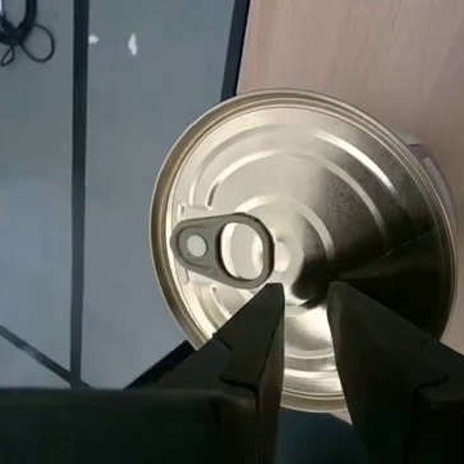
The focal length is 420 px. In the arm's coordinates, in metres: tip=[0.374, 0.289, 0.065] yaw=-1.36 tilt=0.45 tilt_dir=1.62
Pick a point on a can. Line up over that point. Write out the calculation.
Can: pixel (286, 160)
Going straight down, the gripper lands at: (311, 304)
Offset right in the picture ≈ -0.010 m
Offset up in the picture ≈ 0.037 m
Picture right, in the arm's axes = (cos(yaw), sin(yaw)) = (cos(-1.36), sin(-1.36)) = (0.209, -0.978)
Picture up, in the arm's axes = (-sin(yaw), cos(yaw)) = (0.978, 0.209)
Move = offset right × picture right + offset up × picture up = -0.010 × (0.209, -0.978) + 0.037 × (0.978, 0.209) = (0.034, 0.018) m
Target = tip + move = (0.374, 0.289) + (0.034, 0.018) = (0.408, 0.307) m
Length of the move = √(0.034² + 0.018²) = 0.038 m
Lined up before the move (within 0.02 m)? 0.038 ≥ 0.02, so no
